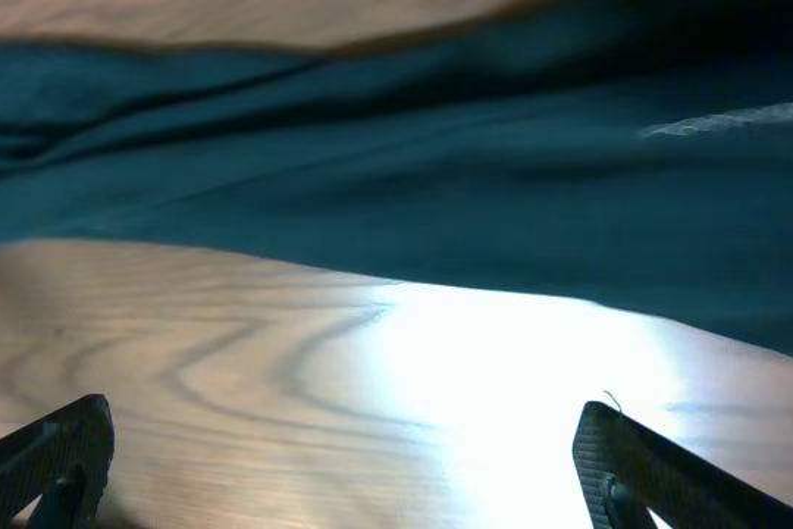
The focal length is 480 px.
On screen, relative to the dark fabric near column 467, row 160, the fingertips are lower.
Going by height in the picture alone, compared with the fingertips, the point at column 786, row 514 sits lower.
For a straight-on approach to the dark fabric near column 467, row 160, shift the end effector 2.1 inches to the right and 0.9 inches up.
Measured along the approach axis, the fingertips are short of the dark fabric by 5.5 inches.
